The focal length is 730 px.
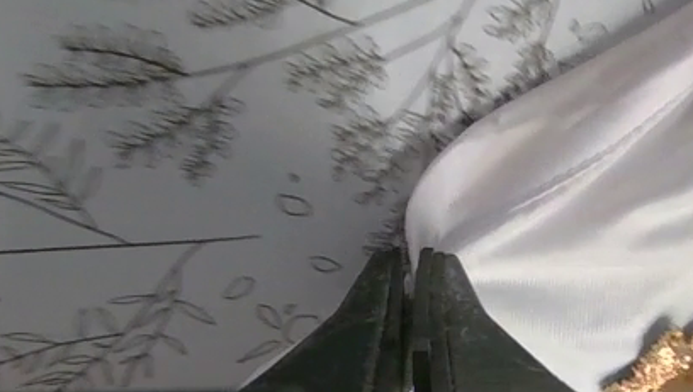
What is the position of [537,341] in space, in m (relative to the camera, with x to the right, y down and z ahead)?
(0.045, 0.035, 0.170)

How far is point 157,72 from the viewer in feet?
0.43

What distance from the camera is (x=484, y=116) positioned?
0.492 feet

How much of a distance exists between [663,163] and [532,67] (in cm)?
3.8

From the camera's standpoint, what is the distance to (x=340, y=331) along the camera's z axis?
9.8 centimetres

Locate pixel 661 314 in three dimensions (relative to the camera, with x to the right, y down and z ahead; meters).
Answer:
(0.080, 0.030, 0.177)

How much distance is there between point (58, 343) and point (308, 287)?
0.05m

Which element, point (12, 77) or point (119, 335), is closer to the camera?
point (12, 77)

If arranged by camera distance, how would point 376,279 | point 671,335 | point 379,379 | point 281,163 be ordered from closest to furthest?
1. point 379,379
2. point 376,279
3. point 281,163
4. point 671,335

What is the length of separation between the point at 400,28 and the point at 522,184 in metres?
0.04

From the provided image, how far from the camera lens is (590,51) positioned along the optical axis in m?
0.15

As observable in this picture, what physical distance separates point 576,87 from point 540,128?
12 millimetres

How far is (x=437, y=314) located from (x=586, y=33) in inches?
3.04

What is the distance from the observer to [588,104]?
5.89 inches

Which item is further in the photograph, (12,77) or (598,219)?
(598,219)

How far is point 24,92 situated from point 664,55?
4.88 inches

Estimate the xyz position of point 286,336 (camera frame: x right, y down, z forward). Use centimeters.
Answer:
(-1.2, 3.0, 15.8)

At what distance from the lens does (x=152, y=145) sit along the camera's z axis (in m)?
0.14

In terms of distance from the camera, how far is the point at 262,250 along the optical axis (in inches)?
5.89

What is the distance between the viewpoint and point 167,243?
145 millimetres

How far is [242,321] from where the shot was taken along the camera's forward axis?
0.15 meters

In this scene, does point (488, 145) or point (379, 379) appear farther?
point (488, 145)

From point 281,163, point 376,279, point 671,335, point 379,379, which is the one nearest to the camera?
point 379,379
